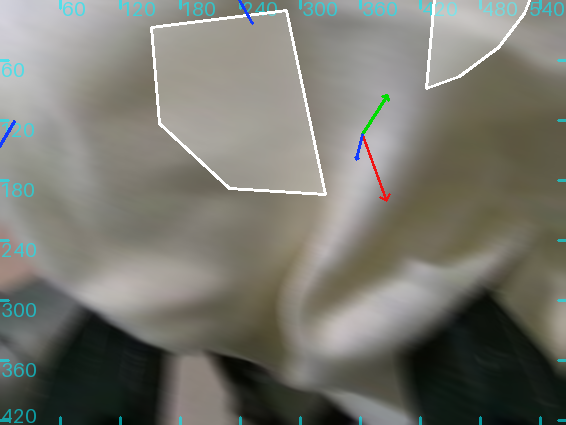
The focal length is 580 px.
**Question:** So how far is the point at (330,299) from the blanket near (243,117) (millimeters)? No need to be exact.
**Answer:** 27

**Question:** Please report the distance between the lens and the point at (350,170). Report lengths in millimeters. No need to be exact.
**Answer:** 65

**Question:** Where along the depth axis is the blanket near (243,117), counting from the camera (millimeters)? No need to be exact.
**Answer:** 60

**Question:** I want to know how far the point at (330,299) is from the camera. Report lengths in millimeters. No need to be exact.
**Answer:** 75

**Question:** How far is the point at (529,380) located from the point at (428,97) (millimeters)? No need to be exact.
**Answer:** 38

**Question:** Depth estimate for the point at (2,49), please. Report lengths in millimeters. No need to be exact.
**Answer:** 60

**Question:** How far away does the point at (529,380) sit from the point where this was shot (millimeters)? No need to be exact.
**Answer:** 75

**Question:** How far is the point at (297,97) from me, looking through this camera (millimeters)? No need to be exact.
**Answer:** 63

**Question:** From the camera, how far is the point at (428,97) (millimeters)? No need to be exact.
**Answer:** 63

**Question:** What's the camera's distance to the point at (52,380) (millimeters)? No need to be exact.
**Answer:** 69

